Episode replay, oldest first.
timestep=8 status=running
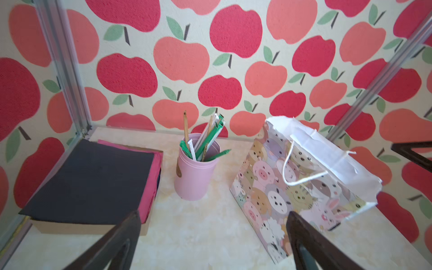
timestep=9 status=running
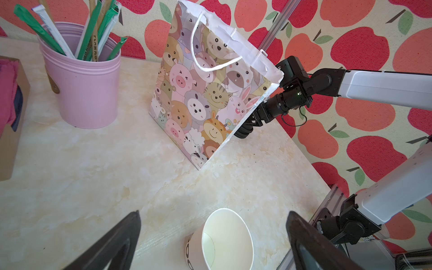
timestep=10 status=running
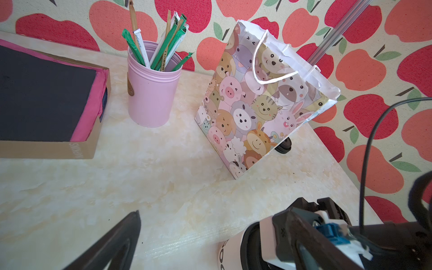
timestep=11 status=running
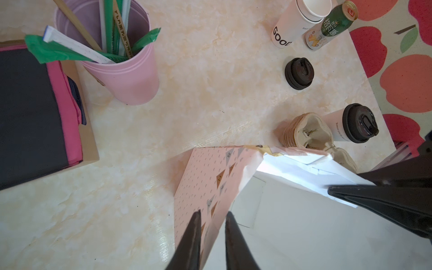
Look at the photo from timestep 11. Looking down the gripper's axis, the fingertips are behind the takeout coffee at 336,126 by 274 mm.
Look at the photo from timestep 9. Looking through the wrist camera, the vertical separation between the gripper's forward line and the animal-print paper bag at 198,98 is 7 mm up.
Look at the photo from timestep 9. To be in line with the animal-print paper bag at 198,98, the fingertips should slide 24 mm left.
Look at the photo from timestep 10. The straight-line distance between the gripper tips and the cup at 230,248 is 200 mm.
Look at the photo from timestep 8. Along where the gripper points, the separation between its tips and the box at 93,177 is 229 mm.
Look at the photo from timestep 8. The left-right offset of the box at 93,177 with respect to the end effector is 290 mm left.
